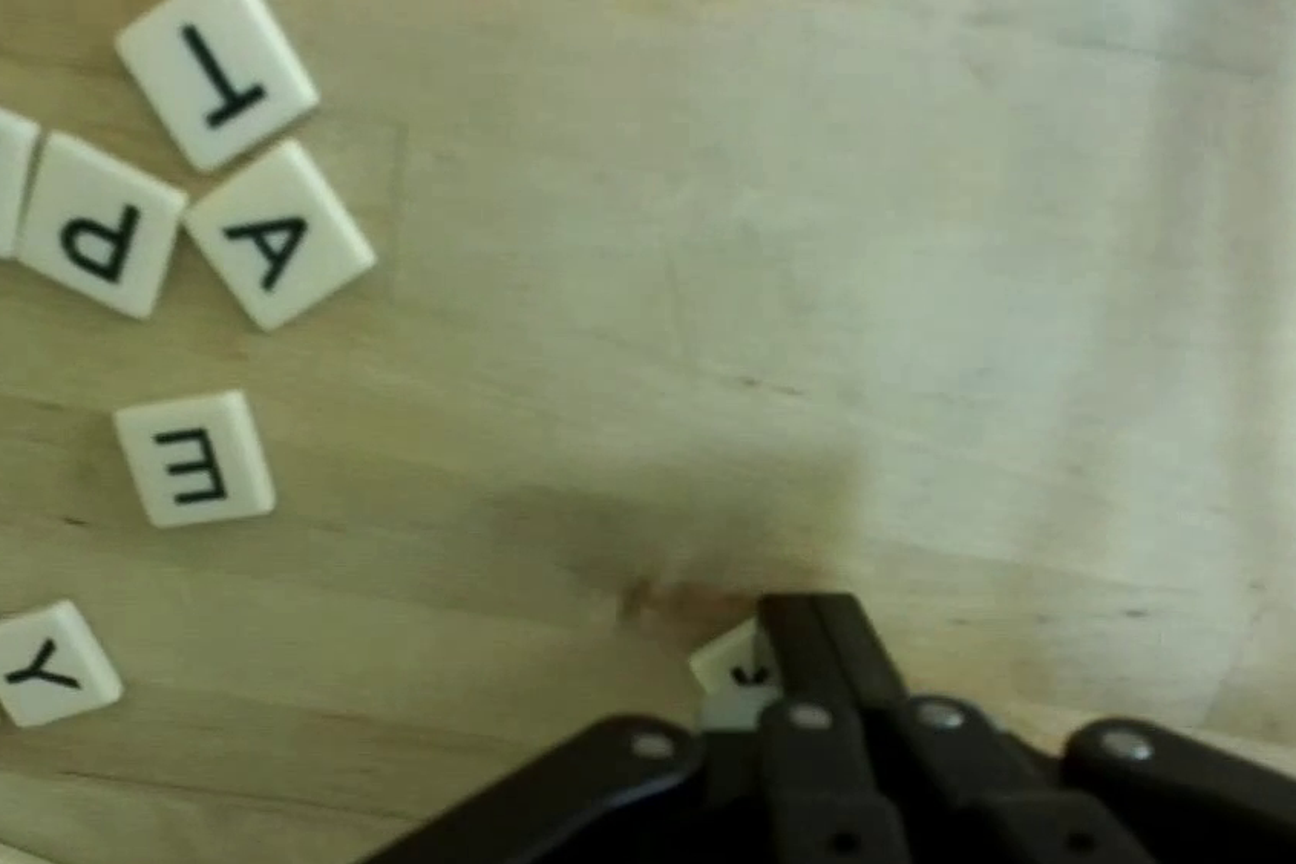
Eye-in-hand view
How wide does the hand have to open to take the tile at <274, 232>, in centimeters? 1.9 centimeters
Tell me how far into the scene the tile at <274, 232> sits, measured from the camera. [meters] 0.147 meters
